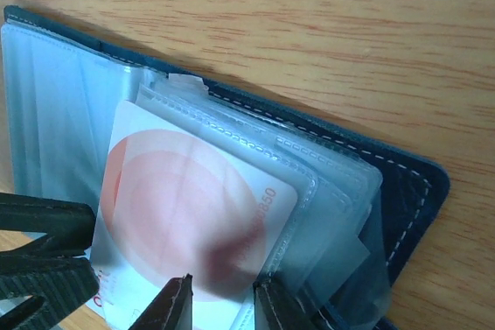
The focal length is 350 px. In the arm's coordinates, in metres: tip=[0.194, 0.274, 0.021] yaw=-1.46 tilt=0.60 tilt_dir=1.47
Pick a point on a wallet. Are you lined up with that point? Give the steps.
Wallet: at (69, 75)
Where the gripper would land if it went straight down: (226, 292)
Offset right in the image ≈ -0.065 m
Offset up in the image ≈ 0.057 m
Image right, in the arm's axes = (cos(yaw), sin(yaw)) = (cos(-1.46), sin(-1.46)) = (0.111, -0.994)
Image up, in the arm's axes = (-sin(yaw), cos(yaw)) = (0.994, 0.111)
Move = offset right · image right + offset up · image up = -0.065 · (0.111, -0.994) + 0.057 · (0.994, 0.111) = (0.049, 0.071) m
Goal = tip + move = (0.194, 0.274) + (0.049, 0.071) = (0.243, 0.345) m
Length of the move = √(0.049² + 0.071²) = 0.086 m
Lined up (within 0.02 m)? 0.086 ≥ 0.02, so no
